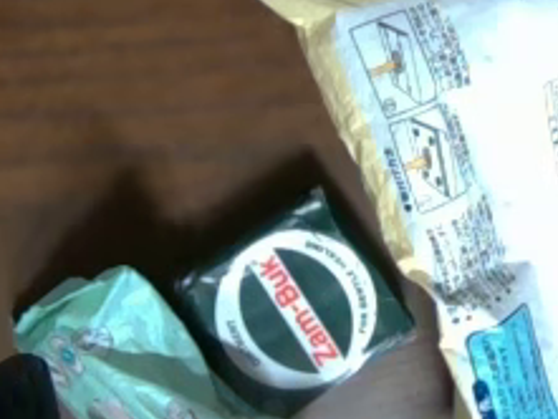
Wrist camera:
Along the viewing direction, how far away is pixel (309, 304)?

29cm

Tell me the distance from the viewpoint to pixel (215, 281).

29cm

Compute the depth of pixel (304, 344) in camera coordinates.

30cm

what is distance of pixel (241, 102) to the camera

31cm

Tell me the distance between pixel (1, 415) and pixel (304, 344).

21cm

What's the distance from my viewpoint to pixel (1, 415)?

10cm

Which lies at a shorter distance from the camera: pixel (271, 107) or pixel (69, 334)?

pixel (69, 334)

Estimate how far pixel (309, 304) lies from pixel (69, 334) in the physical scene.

8cm

